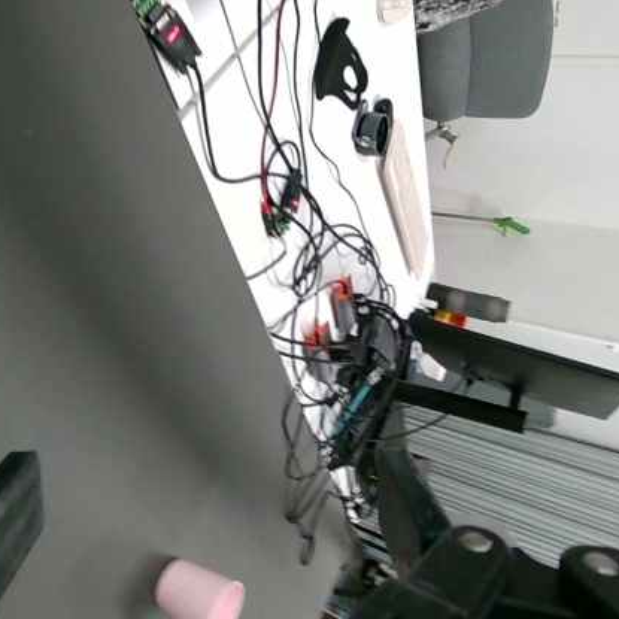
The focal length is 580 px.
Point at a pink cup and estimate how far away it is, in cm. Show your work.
Pixel: (191, 592)
Endpoints: (155, 589), (243, 589)
Size in the image = 243 - 155 = 88 px
Actual size ≈ 10.4 cm
Depth = focal length · actual size / size in the image = 580 · 10.4 / 88 = 68.5 cm
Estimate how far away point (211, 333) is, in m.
0.689
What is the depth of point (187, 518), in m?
0.715
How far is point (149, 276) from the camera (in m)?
0.578
